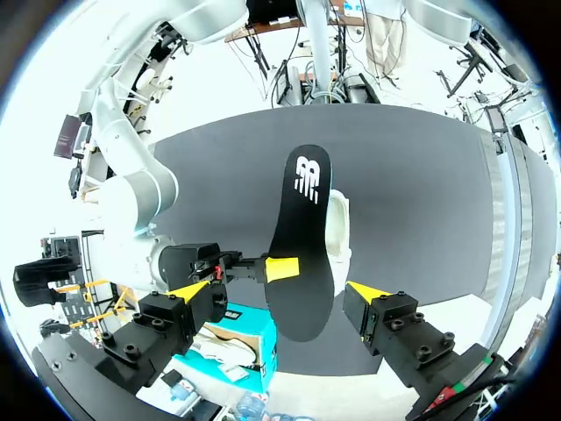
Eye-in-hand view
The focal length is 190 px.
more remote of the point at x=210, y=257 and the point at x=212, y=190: The point at x=212, y=190.
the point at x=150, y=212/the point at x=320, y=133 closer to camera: The point at x=150, y=212.
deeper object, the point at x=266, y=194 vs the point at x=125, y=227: The point at x=266, y=194.
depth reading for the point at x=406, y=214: 45.8 centimeters.
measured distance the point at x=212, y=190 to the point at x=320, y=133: 40.8 centimeters.
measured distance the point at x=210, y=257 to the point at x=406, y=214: 52.6 centimeters.
